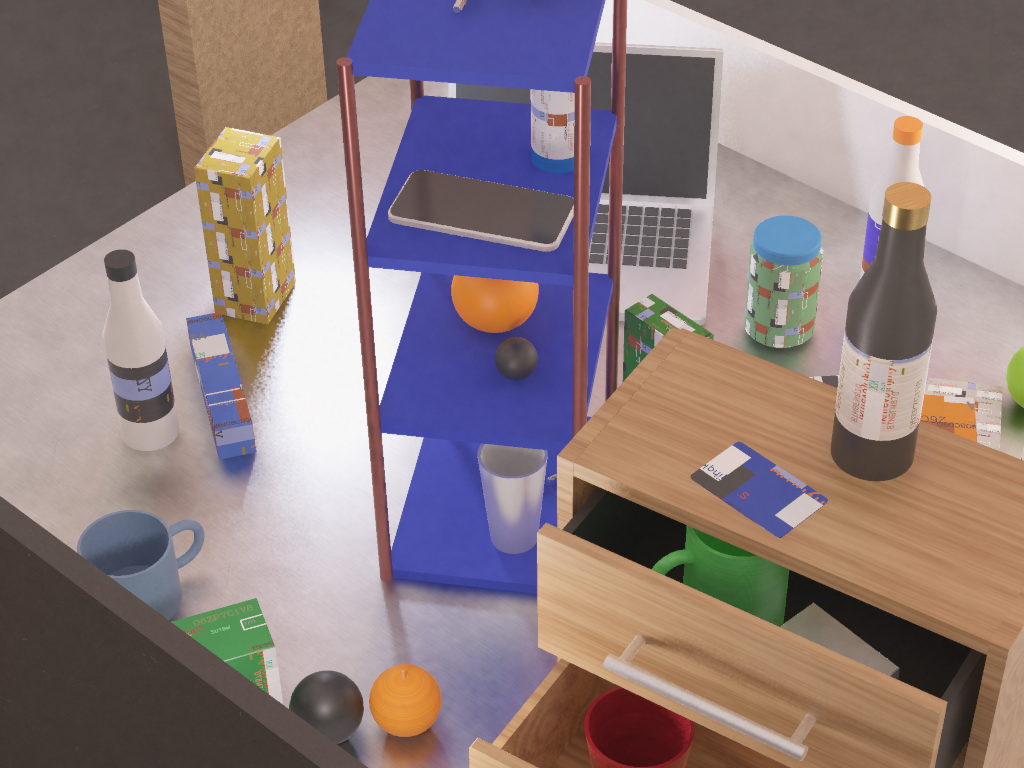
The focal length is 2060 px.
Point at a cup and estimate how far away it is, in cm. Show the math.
Location: (512, 494)
Edges: (484, 497), (541, 503)
Span in the image = sqrt((541 - 484)^2 + (503 - 497)^2) = 57 px
Physical span ≈ 5.5 cm
Depth = focal length * physical span / span in the image = 2060 * 5.5 / 57 = 198.8 cm
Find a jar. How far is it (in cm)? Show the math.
Location: (783, 281)
Edges: (778, 347), (789, 216)
Span in the image = sqrt((789 - 778)^2 + (347 - 216)^2) = 131 px
Physical span ≈ 14.4 cm
Depth = focal length * physical span / span in the image = 2060 * 14.4 / 131 = 226.4 cm
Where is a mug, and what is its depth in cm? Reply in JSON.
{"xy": [139, 550], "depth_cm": 200.0}
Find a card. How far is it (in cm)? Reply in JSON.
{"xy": [759, 489], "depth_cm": 146.4}
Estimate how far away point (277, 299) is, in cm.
230.0
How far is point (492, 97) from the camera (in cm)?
238.6
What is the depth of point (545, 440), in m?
1.845
